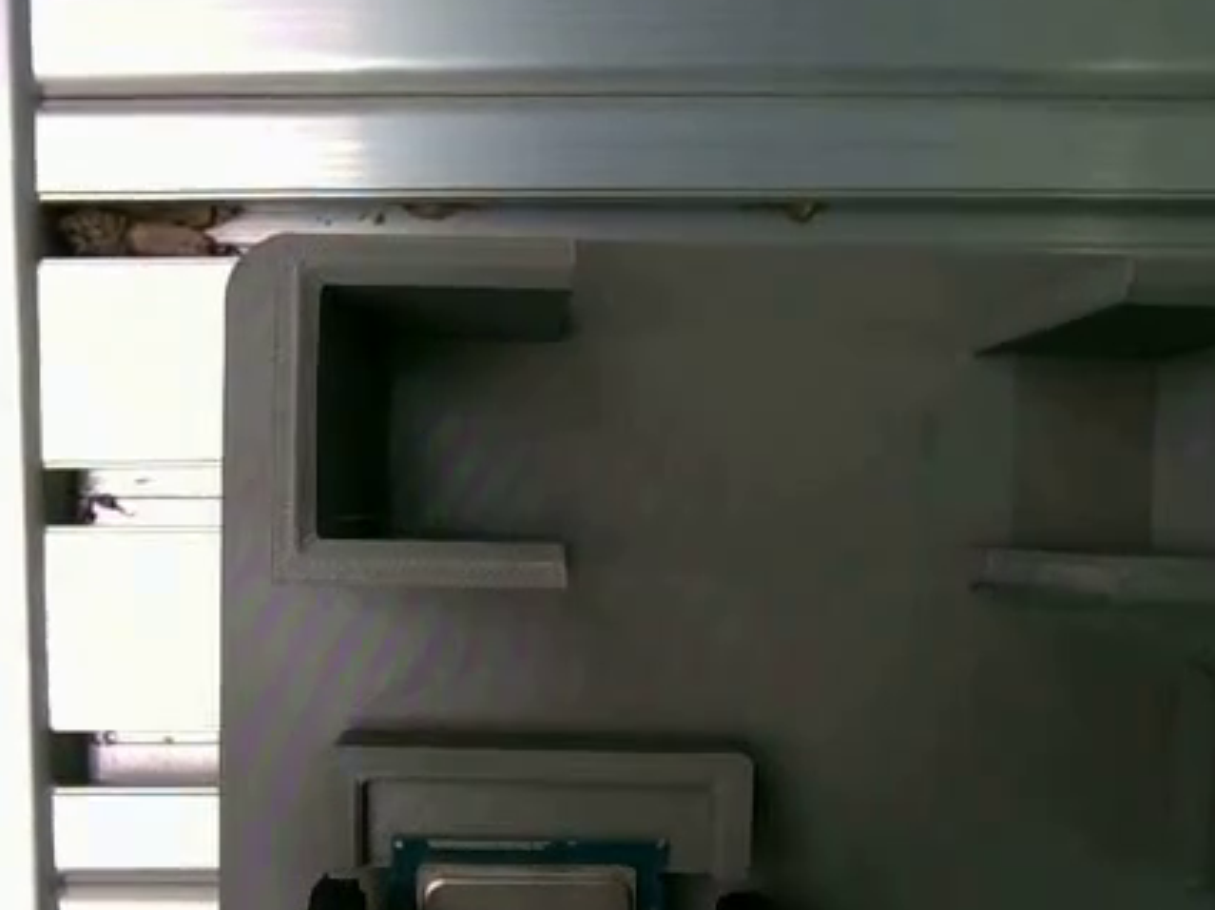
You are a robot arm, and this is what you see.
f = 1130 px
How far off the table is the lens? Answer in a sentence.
It's 171 millimeters up.
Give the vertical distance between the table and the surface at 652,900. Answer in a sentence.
It's 19 millimeters up.
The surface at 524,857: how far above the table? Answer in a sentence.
Its height is 20 millimeters.
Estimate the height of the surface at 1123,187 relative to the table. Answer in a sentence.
It's 0 millimeters up.
